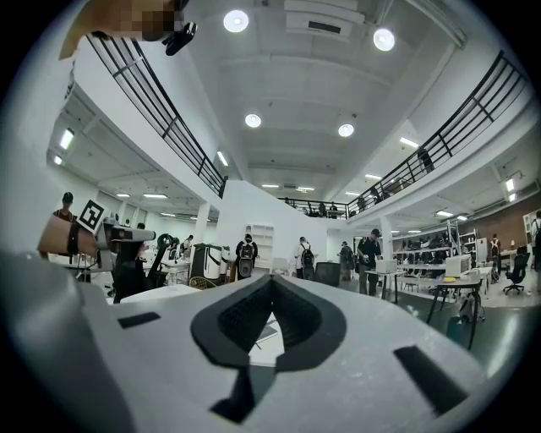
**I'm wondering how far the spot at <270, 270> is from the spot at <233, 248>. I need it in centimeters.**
That's roughly 144.0 centimeters.

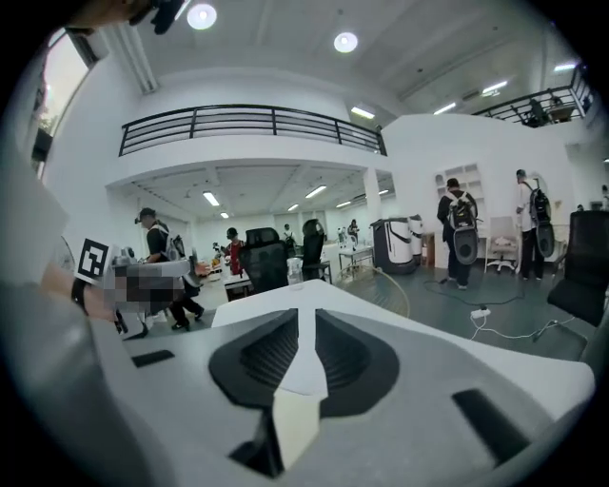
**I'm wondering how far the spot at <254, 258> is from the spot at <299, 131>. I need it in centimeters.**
That's roughly 287.0 centimeters.

